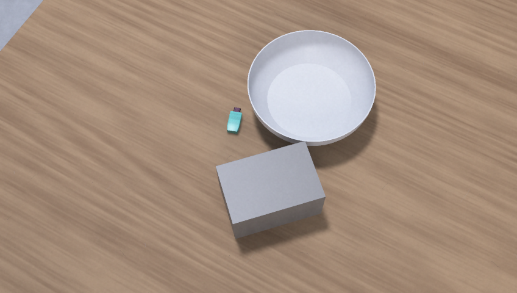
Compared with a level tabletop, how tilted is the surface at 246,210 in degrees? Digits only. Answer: 0
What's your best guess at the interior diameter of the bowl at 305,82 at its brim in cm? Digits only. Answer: 14.5
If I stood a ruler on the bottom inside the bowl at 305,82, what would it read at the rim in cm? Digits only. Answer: 3.8
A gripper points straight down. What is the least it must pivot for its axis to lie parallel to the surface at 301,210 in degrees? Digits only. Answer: 0
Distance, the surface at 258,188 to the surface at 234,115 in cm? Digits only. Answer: 12.3
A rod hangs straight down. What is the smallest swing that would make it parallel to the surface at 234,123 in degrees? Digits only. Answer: 90
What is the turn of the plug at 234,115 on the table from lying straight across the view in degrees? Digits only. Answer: 80
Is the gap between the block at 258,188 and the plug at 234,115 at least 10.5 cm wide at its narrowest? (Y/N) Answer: N
